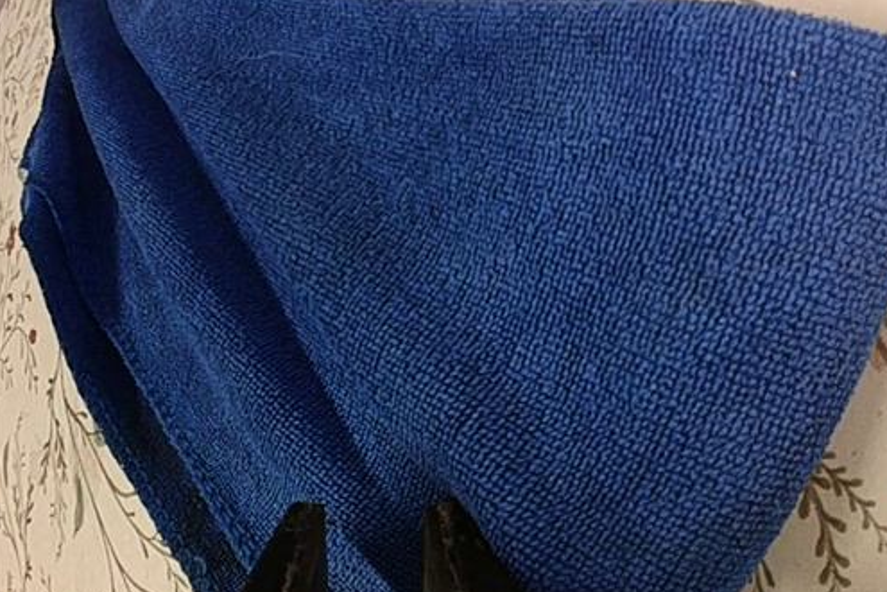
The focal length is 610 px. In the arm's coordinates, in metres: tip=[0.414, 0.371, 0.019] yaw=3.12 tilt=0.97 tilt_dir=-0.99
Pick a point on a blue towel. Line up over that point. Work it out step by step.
Blue towel: at (393, 234)
Going straight down, the gripper lands at: (386, 520)
Offset right in the picture: about 0.004 m
Offset up in the picture: about 0.050 m
Picture right, in the arm's axes = (cos(yaw), sin(yaw)) = (cos(3.12), sin(3.12)) = (-1.000, 0.022)
Picture up, in the arm's axes = (-sin(yaw), cos(yaw)) = (-0.022, -1.000)
Move = offset right * picture right + offset up * picture up = 0.004 * (-1.000, 0.022) + 0.050 * (-0.022, -1.000) = (-0.005, -0.050) m
Target = tip + move = (0.414, 0.371) + (-0.005, -0.050) = (0.409, 0.321) m
Distance to move = sqrt((-0.005)^2 + (-0.050)^2) = 0.050 m
Lined up to begin with (within 0.02 m)? 0.050 >= 0.02, so no
